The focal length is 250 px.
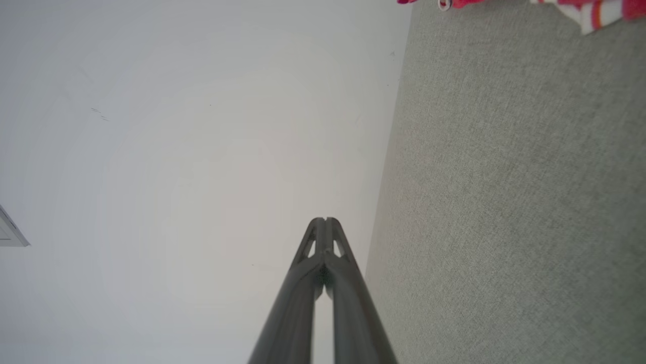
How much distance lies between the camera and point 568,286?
114mm

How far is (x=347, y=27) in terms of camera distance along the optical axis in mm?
499

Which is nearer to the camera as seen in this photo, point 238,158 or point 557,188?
point 557,188

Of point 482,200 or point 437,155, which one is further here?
point 437,155

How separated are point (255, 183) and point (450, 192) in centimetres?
45.4

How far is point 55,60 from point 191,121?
0.252 meters

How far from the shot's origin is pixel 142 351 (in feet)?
2.365

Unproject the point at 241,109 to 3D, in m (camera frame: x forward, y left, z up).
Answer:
(0.516, 0.167, 0.149)

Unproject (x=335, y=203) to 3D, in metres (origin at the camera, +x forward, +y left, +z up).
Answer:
(0.616, -0.033, -0.057)

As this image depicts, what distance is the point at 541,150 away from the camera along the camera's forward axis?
0.414 ft

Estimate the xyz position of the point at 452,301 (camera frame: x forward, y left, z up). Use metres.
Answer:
(0.207, -0.110, -0.101)

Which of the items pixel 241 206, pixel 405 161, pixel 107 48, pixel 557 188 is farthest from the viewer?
pixel 241 206

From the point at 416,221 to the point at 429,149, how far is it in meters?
0.079

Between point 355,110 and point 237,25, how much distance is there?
0.282 m

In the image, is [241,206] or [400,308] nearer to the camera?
[400,308]

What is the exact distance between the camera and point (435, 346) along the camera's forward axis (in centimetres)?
23.5

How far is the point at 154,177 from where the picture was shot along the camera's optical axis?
54.0cm

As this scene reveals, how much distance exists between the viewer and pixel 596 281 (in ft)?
0.333

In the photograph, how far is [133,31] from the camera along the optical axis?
1.407 feet

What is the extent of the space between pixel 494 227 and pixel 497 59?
0.108 metres

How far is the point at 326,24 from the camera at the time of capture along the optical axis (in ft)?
1.606

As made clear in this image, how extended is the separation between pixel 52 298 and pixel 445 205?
924 millimetres

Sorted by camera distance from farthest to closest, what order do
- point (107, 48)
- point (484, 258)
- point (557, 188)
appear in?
point (107, 48) > point (484, 258) > point (557, 188)
